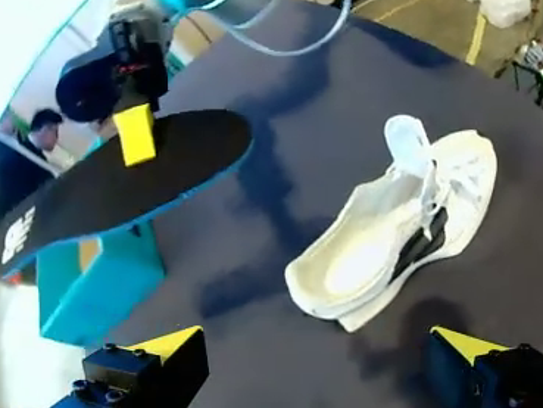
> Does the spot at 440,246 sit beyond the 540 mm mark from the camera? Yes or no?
No.
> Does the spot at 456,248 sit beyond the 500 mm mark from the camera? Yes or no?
No.
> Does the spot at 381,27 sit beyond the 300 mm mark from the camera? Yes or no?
Yes.
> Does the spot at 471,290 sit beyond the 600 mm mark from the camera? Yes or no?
No.
